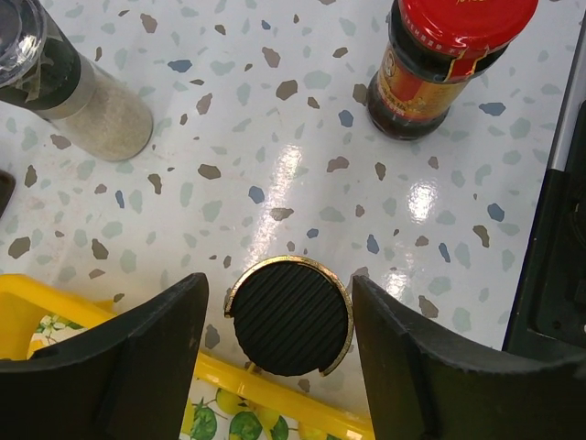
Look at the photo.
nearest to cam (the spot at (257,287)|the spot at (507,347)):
spot at (257,287)
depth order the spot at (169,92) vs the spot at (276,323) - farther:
spot at (169,92)
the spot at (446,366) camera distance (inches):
2.3
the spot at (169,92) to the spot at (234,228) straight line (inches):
5.4
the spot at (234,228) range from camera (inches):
11.7
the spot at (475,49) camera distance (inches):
6.6
